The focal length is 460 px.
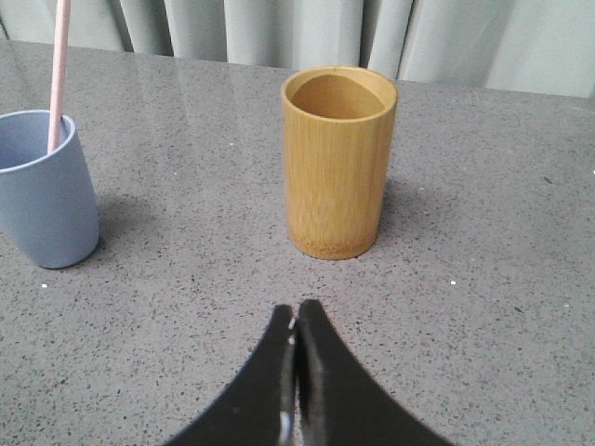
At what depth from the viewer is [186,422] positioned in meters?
0.27

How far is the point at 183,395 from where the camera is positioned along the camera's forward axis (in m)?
0.28

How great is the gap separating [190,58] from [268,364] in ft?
2.17

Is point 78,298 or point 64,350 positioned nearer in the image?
point 64,350

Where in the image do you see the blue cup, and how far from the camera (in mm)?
(42, 190), 301 mm

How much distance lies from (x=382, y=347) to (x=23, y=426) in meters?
0.22

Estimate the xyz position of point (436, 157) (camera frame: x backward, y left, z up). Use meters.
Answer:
(-0.472, -0.146, 0.056)

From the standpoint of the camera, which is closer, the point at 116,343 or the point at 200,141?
the point at 116,343

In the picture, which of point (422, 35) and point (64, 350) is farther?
point (422, 35)

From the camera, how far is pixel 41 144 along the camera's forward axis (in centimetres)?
34.7

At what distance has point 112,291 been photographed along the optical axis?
13.35 inches

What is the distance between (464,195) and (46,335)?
0.36 m

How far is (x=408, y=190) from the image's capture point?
43.1 cm

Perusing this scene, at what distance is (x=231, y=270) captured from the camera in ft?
1.16

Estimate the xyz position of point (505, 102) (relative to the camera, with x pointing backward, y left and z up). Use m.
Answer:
(-0.557, -0.254, 0.132)

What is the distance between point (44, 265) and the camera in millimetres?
351

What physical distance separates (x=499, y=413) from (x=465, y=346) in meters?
0.05

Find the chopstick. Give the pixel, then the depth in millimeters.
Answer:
(59, 75), 311 millimeters

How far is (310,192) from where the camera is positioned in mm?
316
